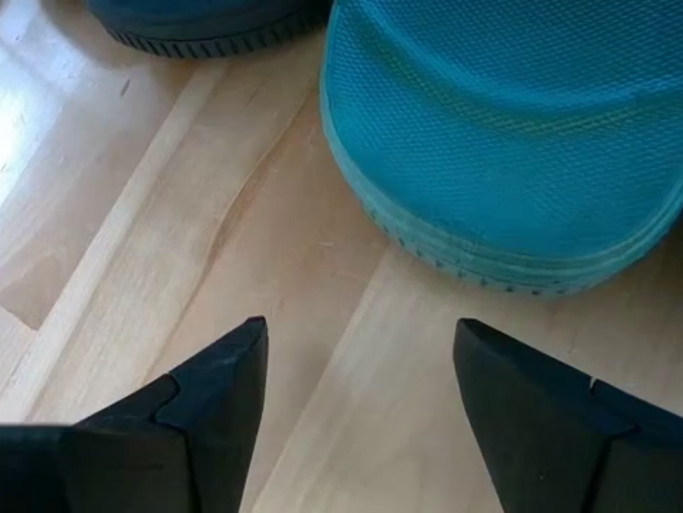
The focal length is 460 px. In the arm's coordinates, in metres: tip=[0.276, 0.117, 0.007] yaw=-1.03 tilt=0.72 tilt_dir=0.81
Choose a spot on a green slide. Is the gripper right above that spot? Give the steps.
Green slide: at (518, 127)
Spot straight below the gripper: (361, 352)
Gap right in the image ≈ 0.042 m
Gap up in the image ≈ 0.047 m
Image right, in the arm's axes = (cos(yaw), sin(yaw)) = (cos(-1.03), sin(-1.03)) = (0.515, -0.857)
Image up, in the arm's axes = (-sin(yaw), cos(yaw)) = (0.857, 0.515)
Move = gap right × image right + gap up × image up = 0.042 × (0.515, -0.857) + 0.047 × (0.857, 0.515) = (0.062, -0.012) m
New position = tip + move = (0.276, 0.117) + (0.062, -0.012) = (0.338, 0.105) m
Distance to move = √(0.062² + (-0.012)²) = 0.063 m
Lined up (within 0.02 m)? 0.063 ≥ 0.02, so no
